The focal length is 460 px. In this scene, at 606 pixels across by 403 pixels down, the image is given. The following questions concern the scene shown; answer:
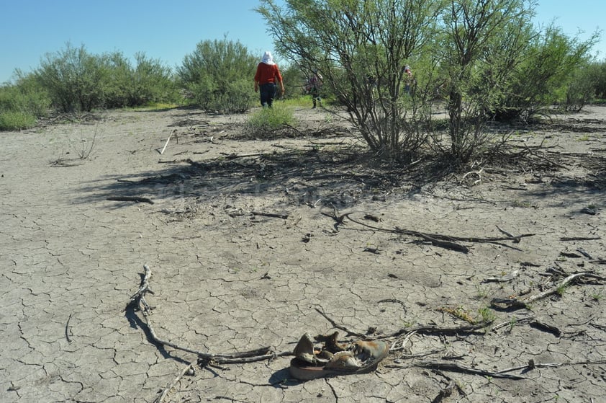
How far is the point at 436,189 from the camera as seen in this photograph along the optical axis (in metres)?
5.95

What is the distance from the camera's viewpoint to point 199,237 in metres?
4.66

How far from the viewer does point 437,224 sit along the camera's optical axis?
4.81 meters

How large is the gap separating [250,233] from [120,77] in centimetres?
1835

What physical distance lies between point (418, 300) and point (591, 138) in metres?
7.99

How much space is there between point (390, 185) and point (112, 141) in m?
7.68

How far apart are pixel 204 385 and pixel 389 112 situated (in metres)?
5.31

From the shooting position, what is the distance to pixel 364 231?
15.4 ft

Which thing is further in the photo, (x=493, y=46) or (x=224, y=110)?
(x=224, y=110)

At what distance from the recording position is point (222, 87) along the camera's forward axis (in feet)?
59.7

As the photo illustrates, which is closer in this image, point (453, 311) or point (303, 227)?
point (453, 311)

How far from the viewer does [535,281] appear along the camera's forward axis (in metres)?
3.47

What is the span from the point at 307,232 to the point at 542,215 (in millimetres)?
2545

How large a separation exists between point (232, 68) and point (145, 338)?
17404mm

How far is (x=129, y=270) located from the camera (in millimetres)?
3889

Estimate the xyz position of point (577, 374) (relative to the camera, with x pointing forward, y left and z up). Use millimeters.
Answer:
(2424, -1459, -918)

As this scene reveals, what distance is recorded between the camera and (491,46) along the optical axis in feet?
20.9

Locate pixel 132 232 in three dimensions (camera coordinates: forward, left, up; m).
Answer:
(4.79, 1.79, -0.33)

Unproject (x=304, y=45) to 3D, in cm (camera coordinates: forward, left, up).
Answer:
(674, -3, 231)

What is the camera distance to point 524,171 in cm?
659

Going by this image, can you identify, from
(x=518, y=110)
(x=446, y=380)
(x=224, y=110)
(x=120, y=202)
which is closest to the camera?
(x=446, y=380)

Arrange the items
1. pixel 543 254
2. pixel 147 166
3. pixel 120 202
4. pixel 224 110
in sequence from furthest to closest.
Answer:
pixel 224 110
pixel 147 166
pixel 120 202
pixel 543 254

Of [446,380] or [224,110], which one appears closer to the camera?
[446,380]
